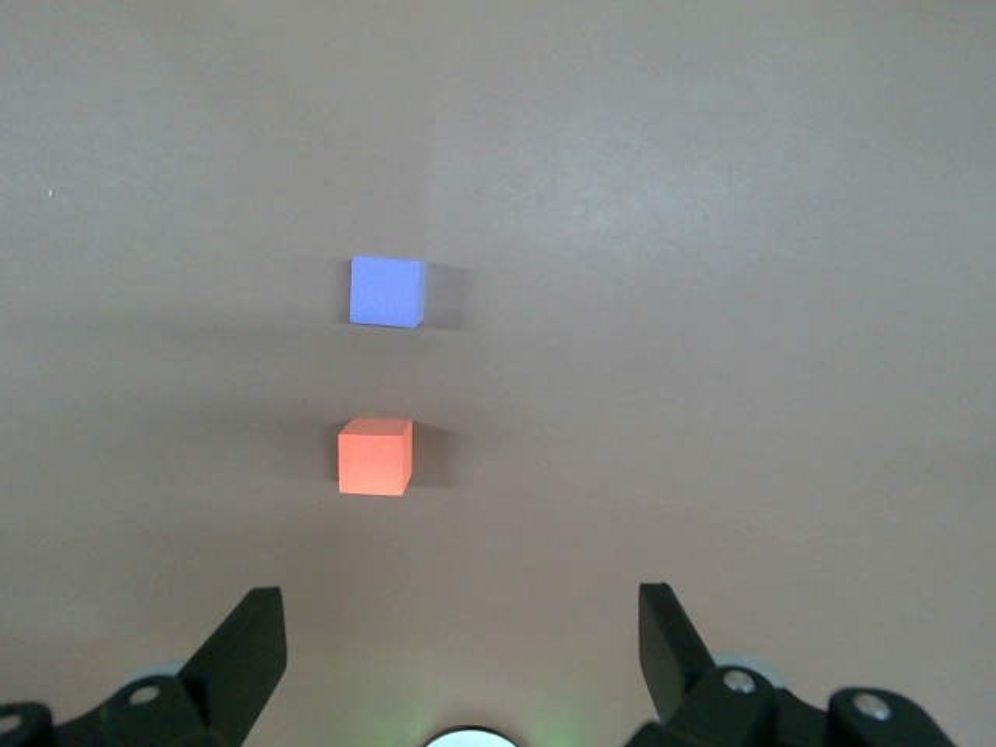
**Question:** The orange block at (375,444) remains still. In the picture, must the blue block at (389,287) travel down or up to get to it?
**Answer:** down

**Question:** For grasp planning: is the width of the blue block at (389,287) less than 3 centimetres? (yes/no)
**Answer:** No.

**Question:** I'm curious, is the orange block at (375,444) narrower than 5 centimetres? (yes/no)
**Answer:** No.

